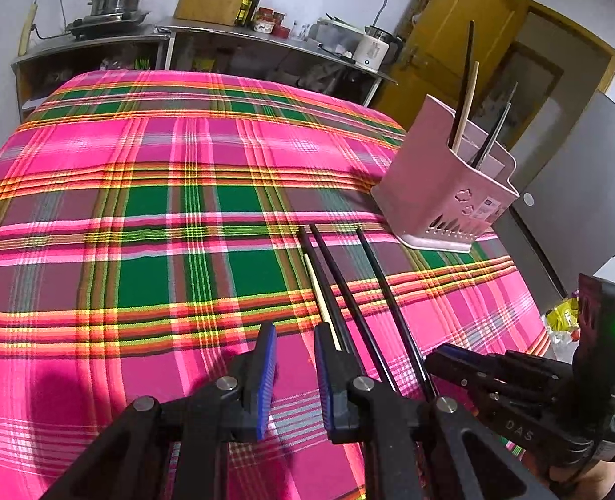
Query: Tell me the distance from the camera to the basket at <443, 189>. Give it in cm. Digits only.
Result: 23.3
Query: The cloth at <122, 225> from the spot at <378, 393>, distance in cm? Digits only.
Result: 19.8
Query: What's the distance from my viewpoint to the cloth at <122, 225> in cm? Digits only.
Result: 17.1
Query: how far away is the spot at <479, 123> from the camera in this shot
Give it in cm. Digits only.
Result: 293.4
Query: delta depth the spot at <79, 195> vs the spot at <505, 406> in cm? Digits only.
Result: 6.2
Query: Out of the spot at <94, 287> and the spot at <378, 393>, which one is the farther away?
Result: spot at <94, 287>
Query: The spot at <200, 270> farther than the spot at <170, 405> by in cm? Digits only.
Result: 10.9
